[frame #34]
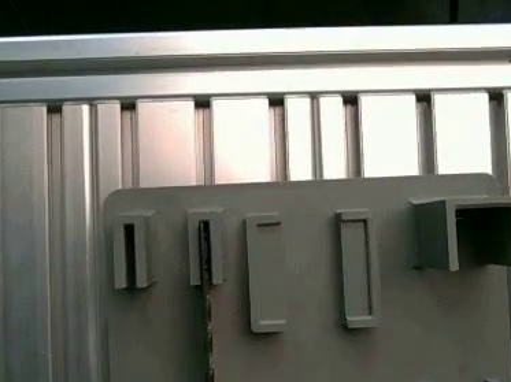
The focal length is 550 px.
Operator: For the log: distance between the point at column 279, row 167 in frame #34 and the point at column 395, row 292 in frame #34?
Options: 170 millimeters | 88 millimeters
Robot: 88 millimeters
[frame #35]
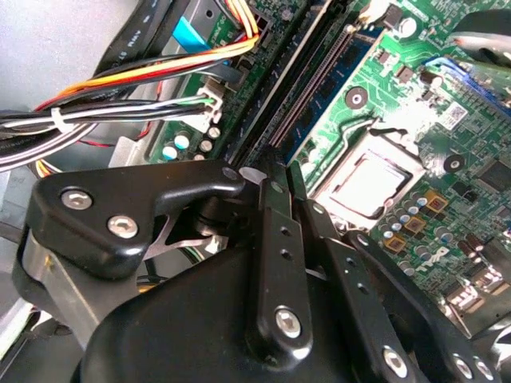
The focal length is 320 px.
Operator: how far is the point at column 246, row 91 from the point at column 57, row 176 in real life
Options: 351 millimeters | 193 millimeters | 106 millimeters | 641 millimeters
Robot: 106 millimeters
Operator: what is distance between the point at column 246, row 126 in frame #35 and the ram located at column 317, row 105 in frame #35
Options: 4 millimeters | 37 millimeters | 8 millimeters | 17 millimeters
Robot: 37 millimeters
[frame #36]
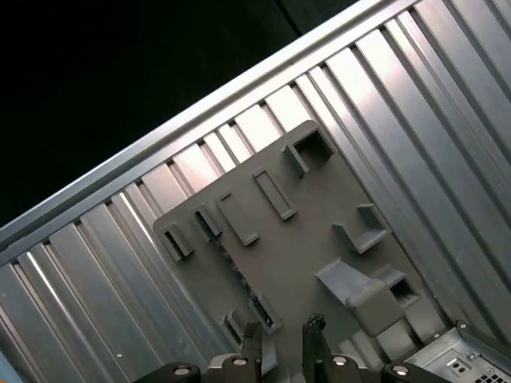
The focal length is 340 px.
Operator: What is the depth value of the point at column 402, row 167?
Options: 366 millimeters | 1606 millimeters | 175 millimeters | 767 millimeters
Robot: 366 millimeters
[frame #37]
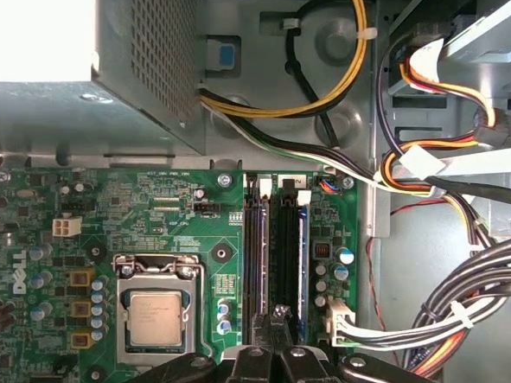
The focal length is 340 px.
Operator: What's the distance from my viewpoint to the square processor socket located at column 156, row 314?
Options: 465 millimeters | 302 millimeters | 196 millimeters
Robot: 196 millimeters
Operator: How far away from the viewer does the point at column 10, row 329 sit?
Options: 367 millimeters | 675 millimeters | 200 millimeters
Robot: 200 millimeters
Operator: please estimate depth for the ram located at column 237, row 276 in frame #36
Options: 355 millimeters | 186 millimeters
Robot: 355 millimeters
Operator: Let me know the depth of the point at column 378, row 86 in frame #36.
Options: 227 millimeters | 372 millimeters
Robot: 372 millimeters
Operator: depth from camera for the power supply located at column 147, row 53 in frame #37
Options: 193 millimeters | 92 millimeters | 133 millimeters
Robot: 92 millimeters
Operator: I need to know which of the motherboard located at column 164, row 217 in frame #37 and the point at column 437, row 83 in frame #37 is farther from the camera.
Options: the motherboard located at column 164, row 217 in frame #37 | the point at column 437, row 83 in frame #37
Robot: the motherboard located at column 164, row 217 in frame #37
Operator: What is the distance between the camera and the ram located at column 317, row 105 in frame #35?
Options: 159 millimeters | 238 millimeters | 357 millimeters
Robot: 159 millimeters
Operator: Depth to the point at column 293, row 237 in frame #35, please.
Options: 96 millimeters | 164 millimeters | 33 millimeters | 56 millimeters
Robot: 96 millimeters
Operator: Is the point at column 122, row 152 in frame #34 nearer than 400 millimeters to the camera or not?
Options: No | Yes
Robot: Yes
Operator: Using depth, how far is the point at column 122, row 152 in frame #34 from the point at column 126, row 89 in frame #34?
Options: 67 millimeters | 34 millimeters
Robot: 34 millimeters
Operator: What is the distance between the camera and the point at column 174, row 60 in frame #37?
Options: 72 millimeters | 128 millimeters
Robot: 128 millimeters
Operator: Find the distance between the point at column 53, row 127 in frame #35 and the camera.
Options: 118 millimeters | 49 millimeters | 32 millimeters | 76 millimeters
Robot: 118 millimeters
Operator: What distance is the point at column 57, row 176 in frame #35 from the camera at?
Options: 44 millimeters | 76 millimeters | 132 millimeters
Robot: 76 millimeters
